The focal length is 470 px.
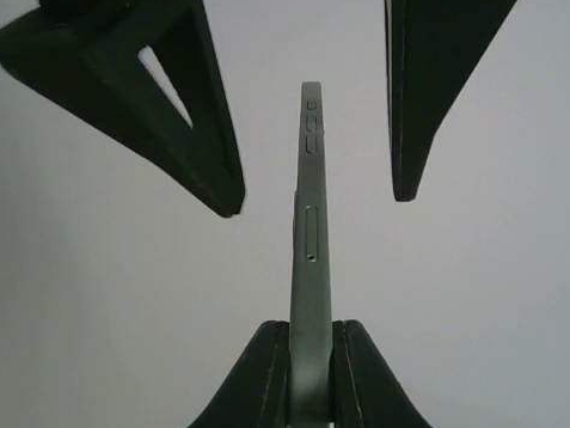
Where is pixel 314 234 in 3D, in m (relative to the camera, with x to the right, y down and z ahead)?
(0.007, 0.005, 0.114)

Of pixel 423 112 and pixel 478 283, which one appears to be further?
pixel 478 283

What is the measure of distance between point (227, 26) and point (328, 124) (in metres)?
0.15

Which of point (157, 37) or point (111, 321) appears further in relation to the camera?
point (111, 321)

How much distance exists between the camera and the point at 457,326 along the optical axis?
1.800ft

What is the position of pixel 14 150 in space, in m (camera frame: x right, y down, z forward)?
(-0.285, -0.068, 0.501)

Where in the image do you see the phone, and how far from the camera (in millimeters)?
[310,221], 117 millimeters

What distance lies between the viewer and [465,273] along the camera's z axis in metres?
0.54

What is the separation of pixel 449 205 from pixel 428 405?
23.7cm

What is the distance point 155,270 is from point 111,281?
0.158 feet

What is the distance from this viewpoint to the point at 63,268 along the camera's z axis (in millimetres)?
515

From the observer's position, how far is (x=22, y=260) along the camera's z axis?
51.1 centimetres

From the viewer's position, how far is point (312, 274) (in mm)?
103

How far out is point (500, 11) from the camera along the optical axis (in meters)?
0.07

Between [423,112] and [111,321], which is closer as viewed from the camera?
[423,112]

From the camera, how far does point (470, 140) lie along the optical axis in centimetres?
52.8

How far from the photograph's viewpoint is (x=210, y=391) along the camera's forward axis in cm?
53.8

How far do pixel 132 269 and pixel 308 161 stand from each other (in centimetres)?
42.5
